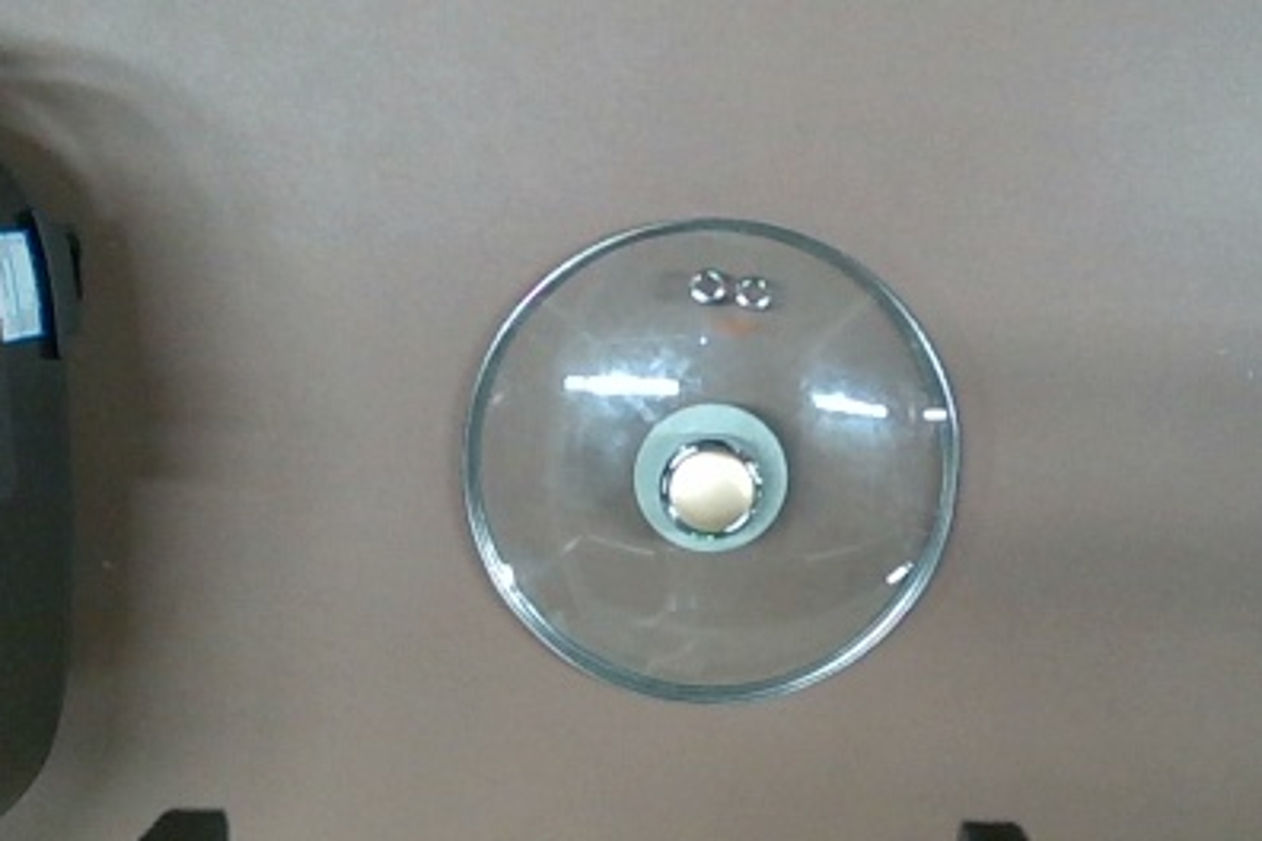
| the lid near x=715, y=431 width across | 239 millimeters |
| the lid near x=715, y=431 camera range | 574 millimeters |
